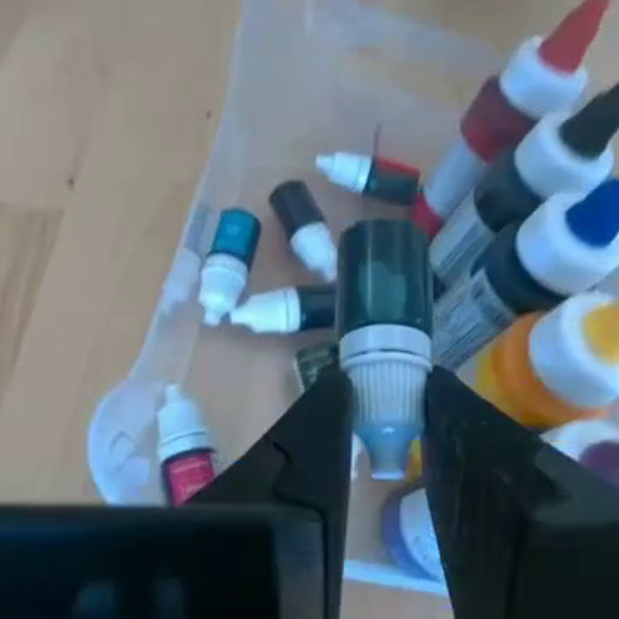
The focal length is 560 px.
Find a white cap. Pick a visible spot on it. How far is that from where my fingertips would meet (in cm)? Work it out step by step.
Where the fingertips would meet: at (381, 406), depth ~ 10.9 cm
White cap: at (224, 272), depth ~ 21.2 cm
Forward = object depth - fingertip depth = 21.2 - 10.9 = 10.3 cm
Right of the fingertips ~ -5.0 cm
Down from the fingertips ~ -3.3 cm
Straight-line distance = sqrt(forward**2 + right**2 + down**2) = sqrt(10.3**2 + (-5.0)**2 + (-3.3)**2) = 11.9 cm
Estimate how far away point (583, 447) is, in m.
0.119
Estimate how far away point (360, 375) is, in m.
0.096
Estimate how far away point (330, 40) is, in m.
0.326
